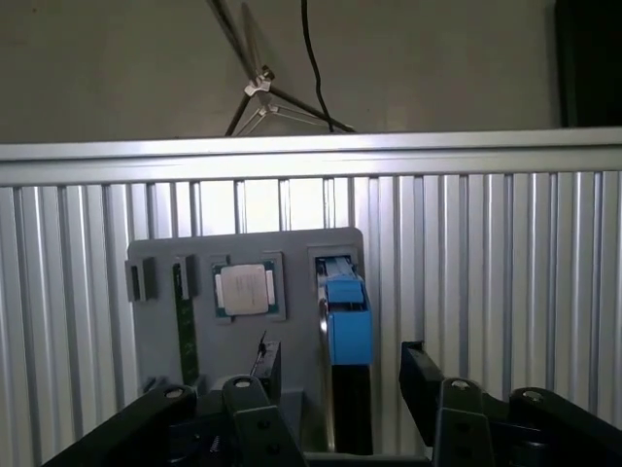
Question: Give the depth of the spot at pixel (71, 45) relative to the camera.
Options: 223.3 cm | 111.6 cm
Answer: 111.6 cm

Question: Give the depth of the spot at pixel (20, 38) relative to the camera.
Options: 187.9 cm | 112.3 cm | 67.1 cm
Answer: 112.3 cm

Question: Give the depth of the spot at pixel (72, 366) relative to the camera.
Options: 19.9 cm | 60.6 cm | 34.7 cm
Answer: 34.7 cm

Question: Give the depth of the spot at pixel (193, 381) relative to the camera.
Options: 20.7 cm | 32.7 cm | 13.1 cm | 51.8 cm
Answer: 32.7 cm

